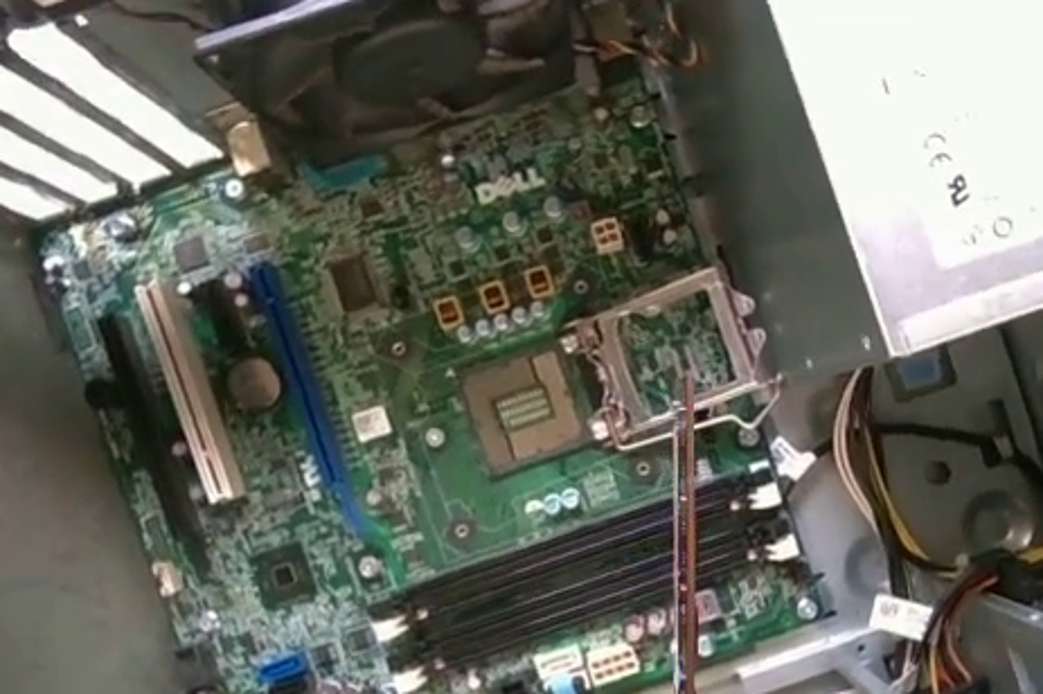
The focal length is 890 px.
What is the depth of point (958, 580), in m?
0.320
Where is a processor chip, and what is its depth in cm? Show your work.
Location: (523, 415)
Opposite edges: (473, 427), (573, 392)
Size in pixels = √((573 - 473)² + (427 - 392)²) = 106 px
True size ≈ 4.1 cm
Distance = focal length · true size / size in pixels = 890 · 4.1 / 106 = 34.4 cm
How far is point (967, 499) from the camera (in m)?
0.364
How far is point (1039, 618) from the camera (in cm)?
27.9
